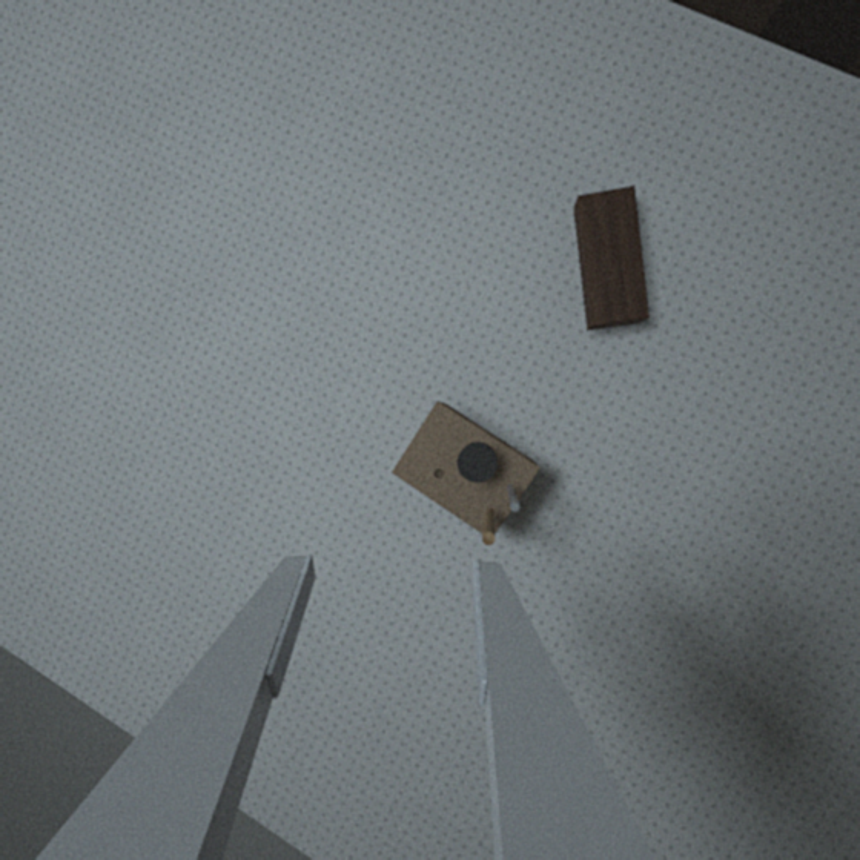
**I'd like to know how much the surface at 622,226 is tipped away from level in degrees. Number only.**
0

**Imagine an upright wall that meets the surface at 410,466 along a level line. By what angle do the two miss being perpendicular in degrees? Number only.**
0

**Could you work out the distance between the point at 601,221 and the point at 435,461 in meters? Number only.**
0.19

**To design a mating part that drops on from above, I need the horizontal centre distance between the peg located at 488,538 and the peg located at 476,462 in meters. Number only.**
0.03

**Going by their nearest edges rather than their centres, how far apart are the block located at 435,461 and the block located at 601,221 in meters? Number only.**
0.10

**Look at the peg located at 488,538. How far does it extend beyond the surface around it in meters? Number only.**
0.06

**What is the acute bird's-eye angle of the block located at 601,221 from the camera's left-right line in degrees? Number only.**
83

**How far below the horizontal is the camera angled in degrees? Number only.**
82

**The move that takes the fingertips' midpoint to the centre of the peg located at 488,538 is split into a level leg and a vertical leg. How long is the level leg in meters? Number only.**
0.03

